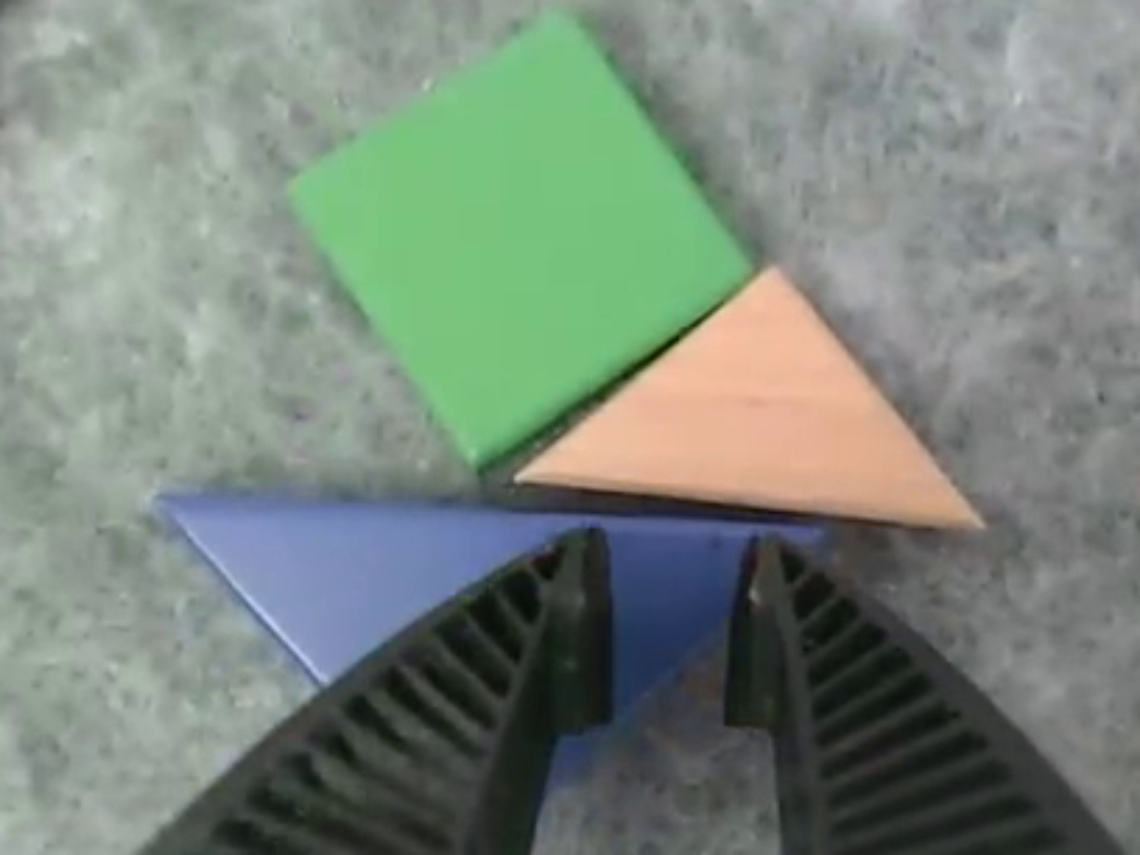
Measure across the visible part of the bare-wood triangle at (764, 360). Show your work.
Real span ≈ 2.5 cm
Edges: (748, 506), (774, 270)
Span in the image = √((774 − 748)² + (506 − 270)²) = 237 px
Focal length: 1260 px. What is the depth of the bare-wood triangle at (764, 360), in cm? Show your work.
Distance from the camera = focal length × real span / span in the image = 1260 × 2.5 / 237 = 13.3 cm
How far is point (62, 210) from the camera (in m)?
0.137
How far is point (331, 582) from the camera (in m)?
0.127
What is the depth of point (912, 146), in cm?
14.2
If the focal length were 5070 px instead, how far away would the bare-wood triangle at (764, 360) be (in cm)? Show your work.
Distance from the camera = focal length × real span / span in the image = 5070 × 2.5 / 237 = 53.5 cm
